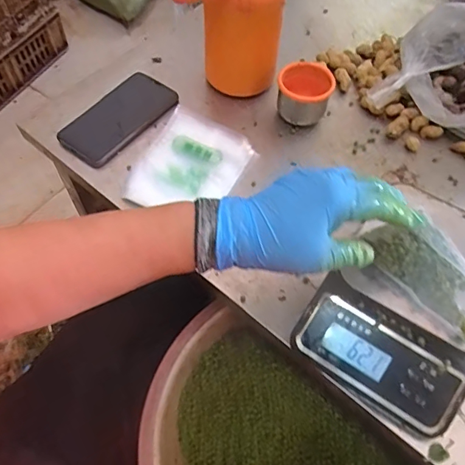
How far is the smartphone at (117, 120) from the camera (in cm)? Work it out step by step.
Edge pixels: (73, 154), (160, 83)
Actual span parallel to the image plane ~ 14.6 cm
Apparent span = sqrt((160 - 73)**2 + (154 - 83)**2) = 112 px
Focal length ~ 450 px
Distance from the camera = focal length * actual span / apparent span = 450 * 14.6 / 112 = 58.7 cm
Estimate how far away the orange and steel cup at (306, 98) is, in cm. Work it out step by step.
Edge pixels: (304, 61), (304, 127)
Actual span parallel to the image plane ~ 8.4 cm
Apparent span = 127 - 61 = 66 px
Distance from the camera = focal length * actual span / apparent span = 450 * 8.4 / 66 = 57.3 cm
